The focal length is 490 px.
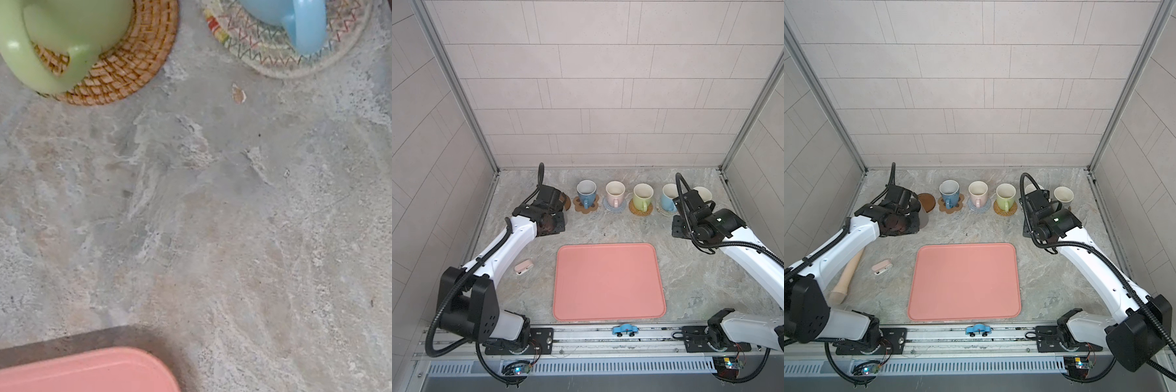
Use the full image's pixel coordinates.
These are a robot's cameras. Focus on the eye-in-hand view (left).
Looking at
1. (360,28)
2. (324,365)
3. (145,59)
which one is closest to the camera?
(324,365)

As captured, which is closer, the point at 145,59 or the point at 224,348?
the point at 224,348

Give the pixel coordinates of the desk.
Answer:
(375, 228)

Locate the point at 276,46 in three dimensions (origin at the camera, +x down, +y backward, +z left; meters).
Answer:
(-0.082, -0.298, -0.050)

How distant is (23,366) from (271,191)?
16.5 centimetres

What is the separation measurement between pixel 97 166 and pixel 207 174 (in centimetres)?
6.7

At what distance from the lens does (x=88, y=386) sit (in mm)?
290

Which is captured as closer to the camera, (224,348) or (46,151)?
(224,348)

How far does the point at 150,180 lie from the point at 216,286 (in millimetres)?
72

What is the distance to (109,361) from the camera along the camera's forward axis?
0.948ft

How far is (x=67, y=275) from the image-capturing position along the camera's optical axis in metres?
0.307

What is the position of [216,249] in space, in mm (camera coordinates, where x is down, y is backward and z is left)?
(30, -291, -14)

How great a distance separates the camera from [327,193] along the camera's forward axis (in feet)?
0.930

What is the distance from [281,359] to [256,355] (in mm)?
14

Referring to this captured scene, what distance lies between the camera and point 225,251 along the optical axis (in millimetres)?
290

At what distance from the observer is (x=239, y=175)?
29.6cm

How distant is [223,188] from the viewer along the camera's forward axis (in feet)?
0.974

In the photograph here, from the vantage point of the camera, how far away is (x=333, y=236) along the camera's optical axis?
10.95 inches
